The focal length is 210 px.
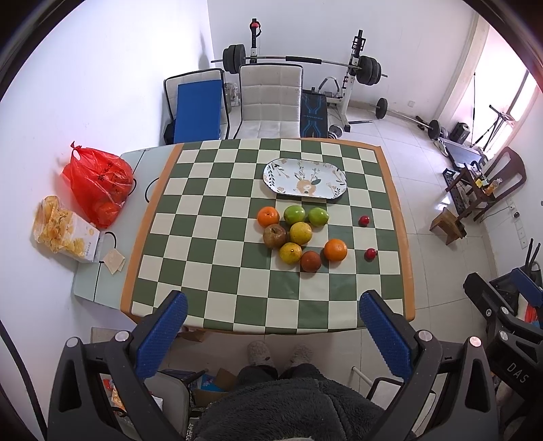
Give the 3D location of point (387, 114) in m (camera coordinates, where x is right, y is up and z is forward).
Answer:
(1.554, 1.585, 2.196)

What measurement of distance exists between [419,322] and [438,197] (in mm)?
1271

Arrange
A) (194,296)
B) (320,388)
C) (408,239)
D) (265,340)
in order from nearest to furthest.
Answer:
(320,388) < (194,296) < (265,340) < (408,239)

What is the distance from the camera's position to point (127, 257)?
1.815 feet

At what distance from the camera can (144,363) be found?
6.3 centimetres

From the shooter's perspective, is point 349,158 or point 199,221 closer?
point 199,221

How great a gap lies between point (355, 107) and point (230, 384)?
308.3 centimetres

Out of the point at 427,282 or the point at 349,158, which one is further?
the point at 427,282

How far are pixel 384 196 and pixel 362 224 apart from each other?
0.546 ft

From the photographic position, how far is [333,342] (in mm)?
1074

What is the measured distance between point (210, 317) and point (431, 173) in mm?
2430

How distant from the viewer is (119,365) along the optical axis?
1.96 inches

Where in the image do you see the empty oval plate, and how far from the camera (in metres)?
[304, 183], 0.668 metres

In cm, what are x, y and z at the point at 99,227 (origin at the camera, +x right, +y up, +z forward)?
(-66.0, 1.1, 58.9)

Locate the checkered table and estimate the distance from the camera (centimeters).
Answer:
(217, 237), 58.7 centimeters

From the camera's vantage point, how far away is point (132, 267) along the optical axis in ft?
1.76

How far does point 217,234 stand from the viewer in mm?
592

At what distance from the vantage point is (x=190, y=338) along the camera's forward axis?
40.22 inches

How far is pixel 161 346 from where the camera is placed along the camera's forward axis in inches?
3.11
